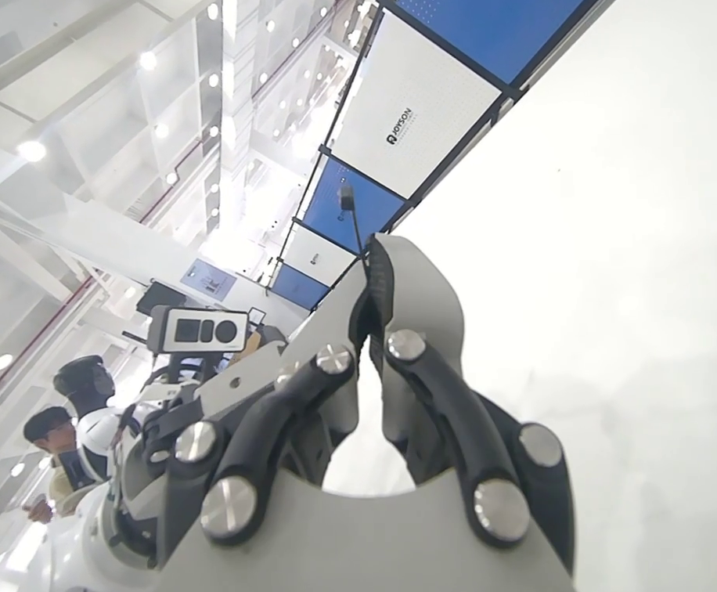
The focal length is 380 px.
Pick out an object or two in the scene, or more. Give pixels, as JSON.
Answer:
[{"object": "thin black zip tie", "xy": [345, 199]}]

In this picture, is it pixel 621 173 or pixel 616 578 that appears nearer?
pixel 616 578

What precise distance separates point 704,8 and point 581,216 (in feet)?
0.519

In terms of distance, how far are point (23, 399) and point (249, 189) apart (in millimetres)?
5670

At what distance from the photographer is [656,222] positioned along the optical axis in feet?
0.563

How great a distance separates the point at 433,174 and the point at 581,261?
3048 mm

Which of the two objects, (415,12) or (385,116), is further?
(385,116)

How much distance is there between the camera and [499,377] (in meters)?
0.232

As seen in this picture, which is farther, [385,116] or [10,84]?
[10,84]

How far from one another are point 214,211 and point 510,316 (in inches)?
337.59

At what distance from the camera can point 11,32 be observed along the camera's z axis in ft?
16.241

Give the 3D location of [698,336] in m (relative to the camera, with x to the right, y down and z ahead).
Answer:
(0.134, 0.015, 0.131)

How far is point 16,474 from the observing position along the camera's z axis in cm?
682.9

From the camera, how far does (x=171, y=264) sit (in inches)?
231.22

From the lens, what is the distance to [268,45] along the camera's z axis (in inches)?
292.37

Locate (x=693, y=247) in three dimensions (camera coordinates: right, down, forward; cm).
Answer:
(15.1, -2.3, 14.8)

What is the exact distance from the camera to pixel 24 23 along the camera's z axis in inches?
196.82

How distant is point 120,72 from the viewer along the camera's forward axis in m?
5.505
